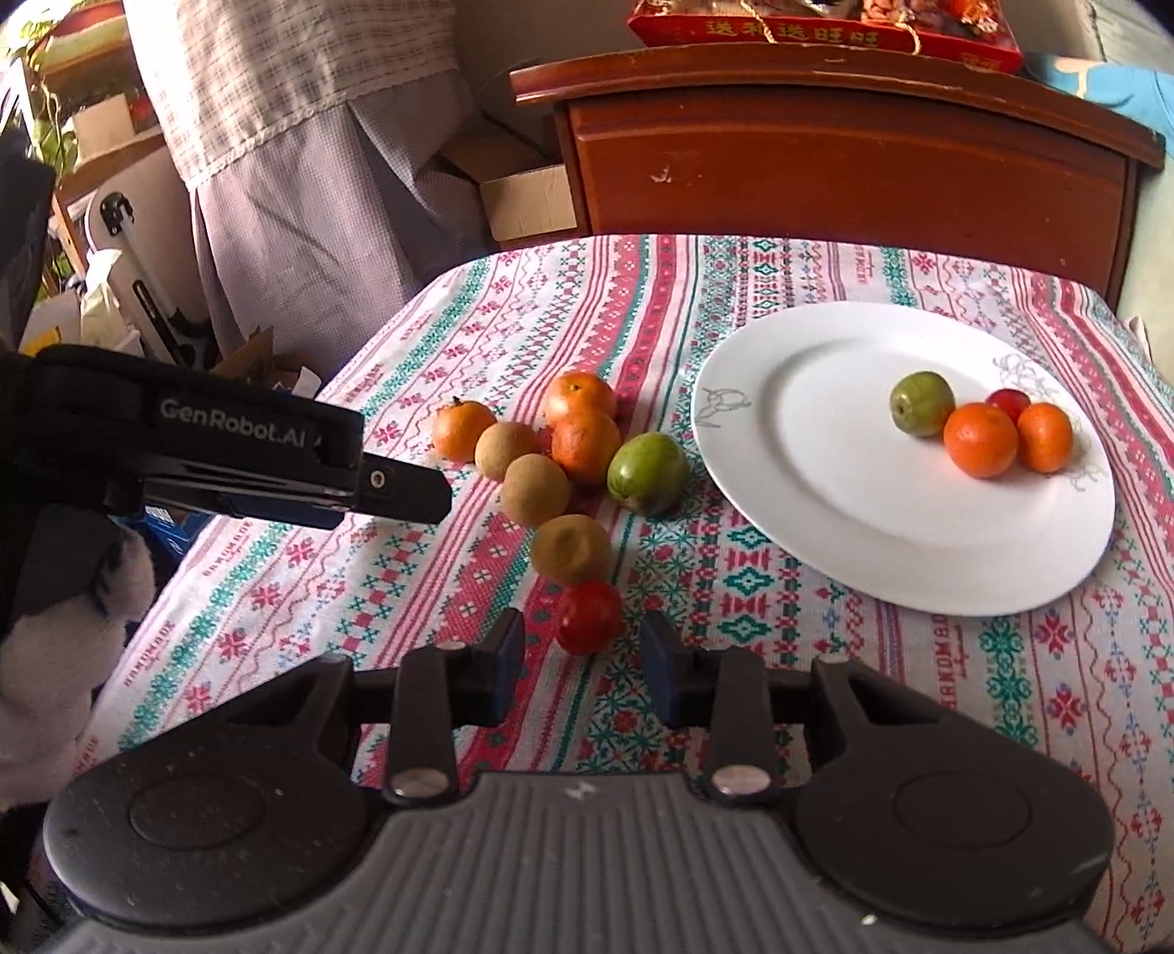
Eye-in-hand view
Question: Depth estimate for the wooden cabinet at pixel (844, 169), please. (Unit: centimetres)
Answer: 29

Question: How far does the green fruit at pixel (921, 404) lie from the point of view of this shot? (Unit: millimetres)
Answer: 194

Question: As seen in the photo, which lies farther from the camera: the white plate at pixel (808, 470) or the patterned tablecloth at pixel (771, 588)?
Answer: white plate

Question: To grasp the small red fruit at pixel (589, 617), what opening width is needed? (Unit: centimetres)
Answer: 2

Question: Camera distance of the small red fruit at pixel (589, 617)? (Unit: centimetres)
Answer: 17

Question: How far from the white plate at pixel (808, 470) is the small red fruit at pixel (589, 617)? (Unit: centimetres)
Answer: 11

